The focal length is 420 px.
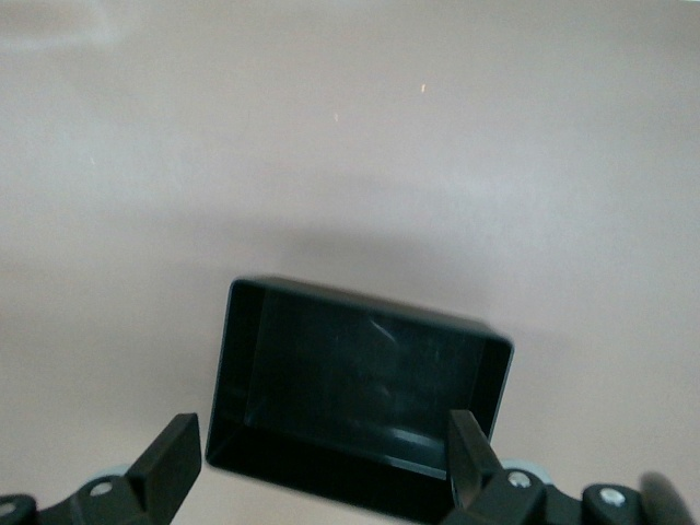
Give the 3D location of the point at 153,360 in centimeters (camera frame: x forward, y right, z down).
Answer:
(62.6, -29.6, 14.3)

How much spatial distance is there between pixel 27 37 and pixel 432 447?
81.5 centimetres

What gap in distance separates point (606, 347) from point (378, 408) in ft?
0.986

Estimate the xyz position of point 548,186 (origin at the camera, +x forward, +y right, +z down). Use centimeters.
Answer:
(51.4, 23.9, -9.5)

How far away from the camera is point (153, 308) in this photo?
0.617 meters

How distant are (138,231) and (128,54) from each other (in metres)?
0.246

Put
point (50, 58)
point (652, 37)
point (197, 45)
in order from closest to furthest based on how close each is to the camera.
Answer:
point (652, 37) < point (197, 45) < point (50, 58)

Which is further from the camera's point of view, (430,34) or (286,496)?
(286,496)

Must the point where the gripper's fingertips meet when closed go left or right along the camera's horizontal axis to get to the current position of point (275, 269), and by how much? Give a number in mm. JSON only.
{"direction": "left", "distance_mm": 96}

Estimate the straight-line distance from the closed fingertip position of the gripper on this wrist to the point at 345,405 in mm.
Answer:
444

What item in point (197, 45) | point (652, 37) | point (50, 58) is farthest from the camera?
point (50, 58)

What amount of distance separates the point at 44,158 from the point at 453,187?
0.592 metres

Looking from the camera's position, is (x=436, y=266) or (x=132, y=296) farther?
(x=132, y=296)

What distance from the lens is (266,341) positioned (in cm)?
59.3

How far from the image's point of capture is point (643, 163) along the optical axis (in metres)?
0.494

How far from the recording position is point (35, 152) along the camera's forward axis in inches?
24.46

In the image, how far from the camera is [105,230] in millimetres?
616

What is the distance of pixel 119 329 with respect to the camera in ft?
2.064

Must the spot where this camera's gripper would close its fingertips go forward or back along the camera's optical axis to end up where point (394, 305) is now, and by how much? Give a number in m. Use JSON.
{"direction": "forward", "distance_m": 0.387}

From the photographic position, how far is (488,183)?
525 millimetres

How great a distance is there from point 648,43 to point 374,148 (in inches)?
13.10

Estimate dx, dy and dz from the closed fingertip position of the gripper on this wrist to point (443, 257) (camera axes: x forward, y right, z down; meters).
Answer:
(0.379, 0.127, -0.068)

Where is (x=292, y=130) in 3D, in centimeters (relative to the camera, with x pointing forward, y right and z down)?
(55.7, -7.9, -17.6)

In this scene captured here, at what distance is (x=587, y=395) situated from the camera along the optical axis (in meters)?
0.532

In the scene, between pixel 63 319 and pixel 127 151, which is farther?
pixel 63 319

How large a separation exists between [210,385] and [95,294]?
221 mm

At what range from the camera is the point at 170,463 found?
0.124m
